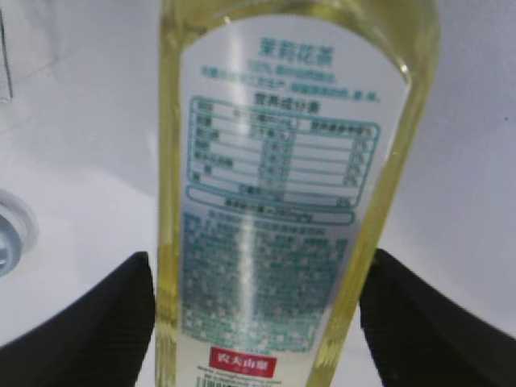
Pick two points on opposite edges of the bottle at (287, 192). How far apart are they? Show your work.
Real size: about 9.2 cm
Opposite edges: (160, 191), (392, 194)
Apparent size = sqrt((392 - 160)^2 + (194 - 191)^2) = 232 px
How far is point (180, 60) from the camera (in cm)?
7.1
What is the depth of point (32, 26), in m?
0.13
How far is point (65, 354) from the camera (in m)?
0.07
